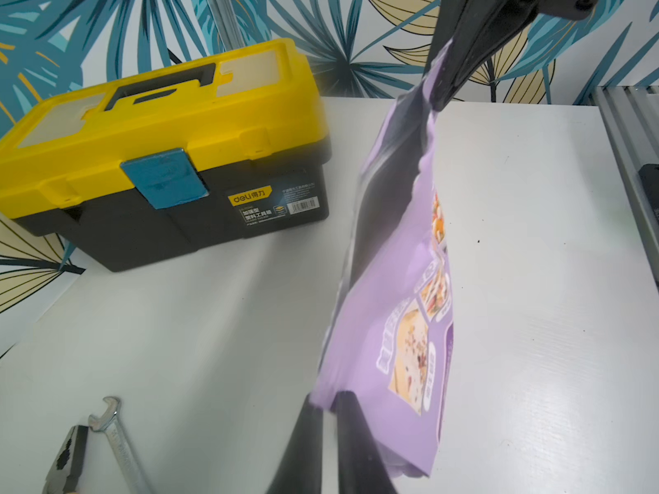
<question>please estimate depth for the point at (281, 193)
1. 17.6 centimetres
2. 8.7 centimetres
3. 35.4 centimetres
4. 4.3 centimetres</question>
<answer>3.</answer>
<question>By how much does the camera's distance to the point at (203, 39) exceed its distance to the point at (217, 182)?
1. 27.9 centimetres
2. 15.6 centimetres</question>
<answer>1.</answer>
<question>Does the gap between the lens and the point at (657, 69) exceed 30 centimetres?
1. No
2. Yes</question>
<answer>2.</answer>
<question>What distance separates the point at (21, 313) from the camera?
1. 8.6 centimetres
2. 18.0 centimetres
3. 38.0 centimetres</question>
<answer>3.</answer>
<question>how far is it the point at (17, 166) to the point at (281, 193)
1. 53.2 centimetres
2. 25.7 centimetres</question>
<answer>2.</answer>
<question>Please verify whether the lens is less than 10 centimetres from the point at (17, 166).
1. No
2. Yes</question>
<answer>1.</answer>
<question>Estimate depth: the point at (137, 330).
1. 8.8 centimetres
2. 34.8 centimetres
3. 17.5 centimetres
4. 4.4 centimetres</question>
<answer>2.</answer>
